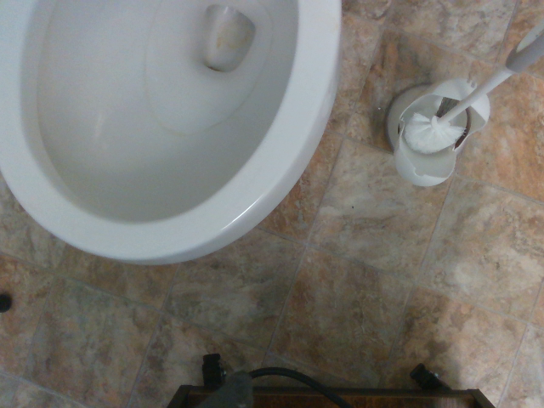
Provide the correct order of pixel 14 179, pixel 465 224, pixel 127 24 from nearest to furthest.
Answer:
pixel 14 179 < pixel 127 24 < pixel 465 224

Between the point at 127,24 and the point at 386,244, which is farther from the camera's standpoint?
the point at 386,244

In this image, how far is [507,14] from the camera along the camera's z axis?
889 millimetres

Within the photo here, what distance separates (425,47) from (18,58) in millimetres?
643

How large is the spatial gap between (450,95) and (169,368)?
0.639 m

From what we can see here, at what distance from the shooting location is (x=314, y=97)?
1.716 feet

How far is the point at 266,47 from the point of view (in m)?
0.711

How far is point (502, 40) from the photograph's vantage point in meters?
0.889

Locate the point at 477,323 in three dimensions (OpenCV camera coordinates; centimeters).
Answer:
(34.7, 21.4, 88.8)

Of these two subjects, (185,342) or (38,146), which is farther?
(185,342)

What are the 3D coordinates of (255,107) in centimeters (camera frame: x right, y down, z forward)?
(-2.4, -11.8, 67.1)

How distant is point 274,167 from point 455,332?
54.7 centimetres

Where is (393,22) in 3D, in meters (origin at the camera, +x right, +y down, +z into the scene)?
(0.207, -0.304, 0.898)

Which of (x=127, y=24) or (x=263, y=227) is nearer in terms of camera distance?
(x=127, y=24)

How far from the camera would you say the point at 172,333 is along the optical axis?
0.904 meters

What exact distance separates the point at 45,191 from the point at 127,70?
0.734 ft

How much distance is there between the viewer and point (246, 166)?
523 millimetres

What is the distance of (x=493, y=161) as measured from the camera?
886 mm

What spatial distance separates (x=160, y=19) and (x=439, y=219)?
552 millimetres

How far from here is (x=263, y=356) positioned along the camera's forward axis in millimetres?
900

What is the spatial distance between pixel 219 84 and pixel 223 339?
1.448ft

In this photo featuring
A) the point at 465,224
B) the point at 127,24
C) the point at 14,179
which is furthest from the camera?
the point at 465,224

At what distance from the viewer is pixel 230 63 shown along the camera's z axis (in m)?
0.804
